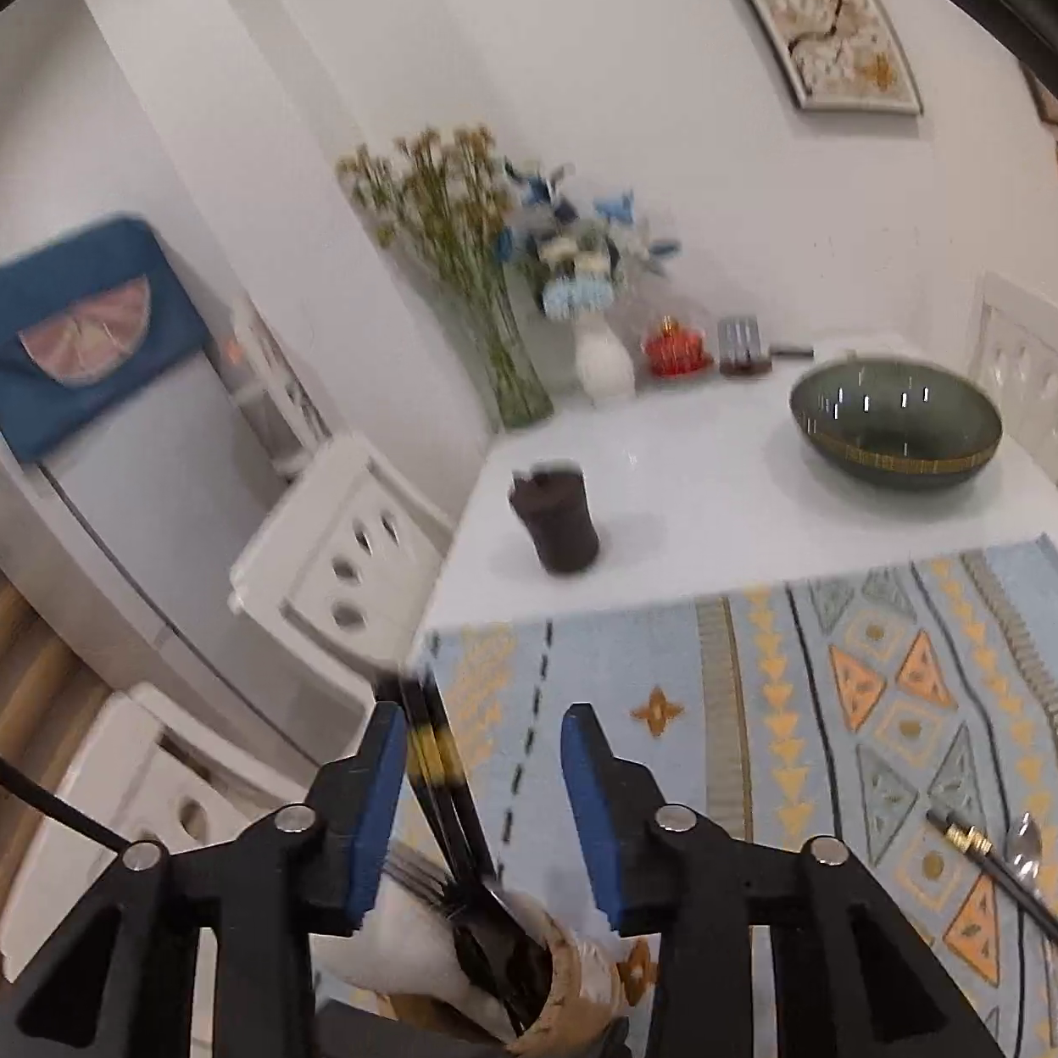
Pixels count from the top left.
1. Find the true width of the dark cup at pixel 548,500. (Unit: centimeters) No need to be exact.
About 6 centimeters across.
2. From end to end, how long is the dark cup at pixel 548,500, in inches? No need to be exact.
It's about 4 inches long.
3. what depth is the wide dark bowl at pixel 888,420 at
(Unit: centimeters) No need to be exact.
44 centimeters, roughly.
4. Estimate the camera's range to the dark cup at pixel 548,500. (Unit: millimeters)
Approximately 485 millimeters.
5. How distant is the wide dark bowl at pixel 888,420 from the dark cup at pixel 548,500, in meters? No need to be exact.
0.42 meters or so.
